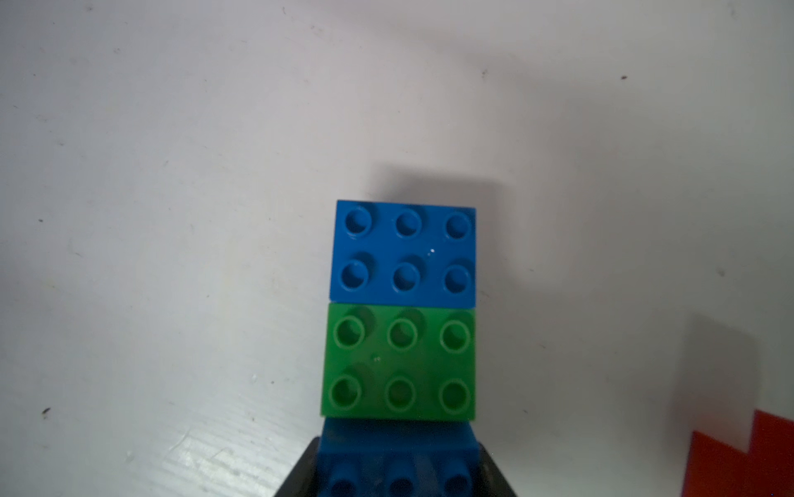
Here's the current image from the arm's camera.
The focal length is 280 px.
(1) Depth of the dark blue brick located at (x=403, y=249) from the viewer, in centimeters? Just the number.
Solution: 8.8
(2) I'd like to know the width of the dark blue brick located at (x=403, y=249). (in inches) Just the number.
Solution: 1.2
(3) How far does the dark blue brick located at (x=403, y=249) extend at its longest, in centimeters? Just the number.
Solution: 4.5
